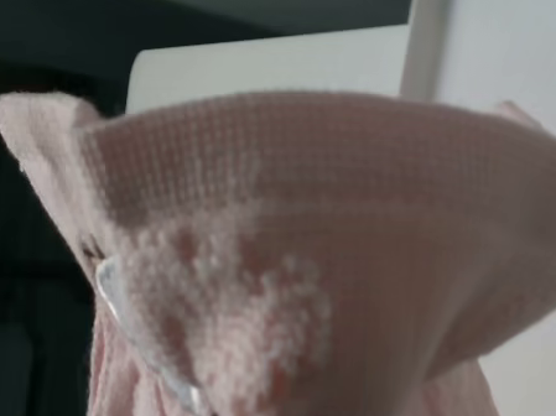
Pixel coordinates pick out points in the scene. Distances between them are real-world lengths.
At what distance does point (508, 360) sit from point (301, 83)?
0.175 m

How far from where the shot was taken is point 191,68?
0.476m

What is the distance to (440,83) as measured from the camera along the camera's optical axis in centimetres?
29.6

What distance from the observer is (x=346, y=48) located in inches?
13.62

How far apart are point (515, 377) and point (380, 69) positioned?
0.461 feet

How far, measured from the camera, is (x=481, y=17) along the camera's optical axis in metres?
0.283

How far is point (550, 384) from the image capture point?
0.247m

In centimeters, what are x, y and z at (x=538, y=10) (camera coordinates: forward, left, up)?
(26.2, -8.8, 6.7)

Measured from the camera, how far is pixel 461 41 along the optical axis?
0.289 metres

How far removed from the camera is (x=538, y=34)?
26.1cm

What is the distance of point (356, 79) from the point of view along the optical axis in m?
0.340

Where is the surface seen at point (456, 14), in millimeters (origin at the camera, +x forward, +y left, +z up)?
(291, -67, 73)

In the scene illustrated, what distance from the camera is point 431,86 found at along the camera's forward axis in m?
0.297

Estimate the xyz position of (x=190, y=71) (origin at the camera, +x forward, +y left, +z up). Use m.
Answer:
(0.478, 0.055, 0.086)

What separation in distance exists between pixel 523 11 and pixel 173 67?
27.7 centimetres
